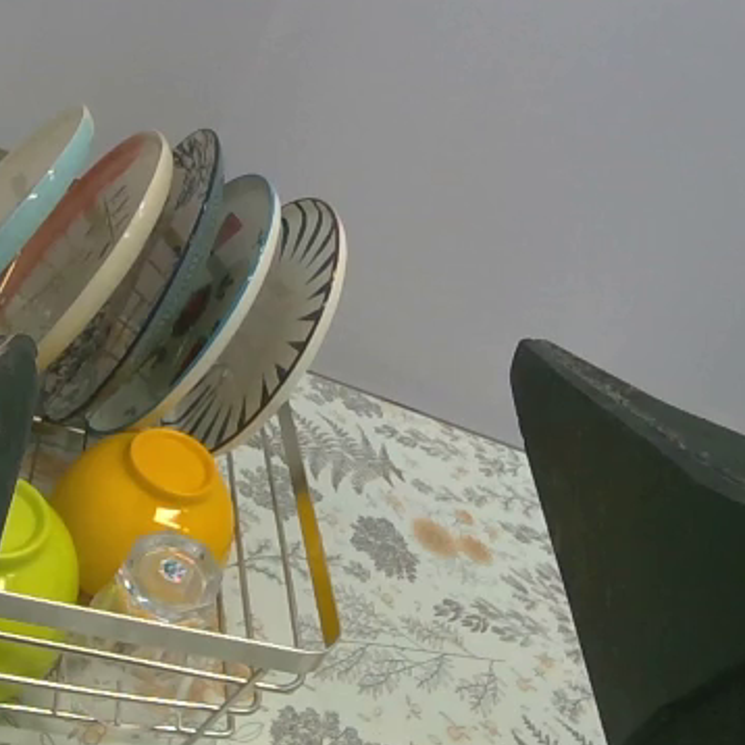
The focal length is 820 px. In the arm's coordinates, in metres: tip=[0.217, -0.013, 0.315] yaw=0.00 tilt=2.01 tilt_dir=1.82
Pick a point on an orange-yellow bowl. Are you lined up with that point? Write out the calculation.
Orange-yellow bowl: at (134, 485)
Where the gripper would land if it went straight down: below the picture
Error right in the picture: about 0.020 m
Error up in the picture: about 0.223 m
Picture right, in the arm's axes = (cos(yaw), sin(yaw)) = (cos(0.00), sin(0.00)) = (1.000, 0.000)
Picture up, in the arm's axes = (-sin(yaw), cos(yaw)) = (0.000, 1.000)
Move = error right * picture right + error up * picture up = 0.020 * (1.000, 0.000) + 0.223 * (0.000, 1.000) = (0.020, 0.223) m
New position = tip + move = (0.217, -0.013) + (0.020, 0.223) = (0.237, 0.210) m
Length of the move = sqrt(0.020^2 + 0.223^2) = 0.224 m
Lined up (within 0.02 m)? 0.224 >= 0.02, so no
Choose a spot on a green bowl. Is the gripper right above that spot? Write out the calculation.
Green bowl: at (36, 564)
Where the gripper would land if it went straight down: below the picture
Error right in the picture: about -0.012 m
Error up in the picture: about 0.152 m
Picture right, in the arm's axes = (cos(yaw), sin(yaw)) = (cos(0.00), sin(0.00)) = (1.000, 0.000)
Picture up, in the arm's axes = (-sin(yaw), cos(yaw)) = (0.000, 1.000)
Move = error right * picture right + error up * picture up = -0.012 * (1.000, 0.000) + 0.152 * (0.000, 1.000) = (-0.012, 0.152) m
New position = tip + move = (0.217, -0.013) + (-0.012, 0.152) = (0.205, 0.139) m
Length of the move = sqrt((-0.012)^2 + 0.152^2) = 0.152 m
Lined up (within 0.02 m)? 0.152 >= 0.02, so no
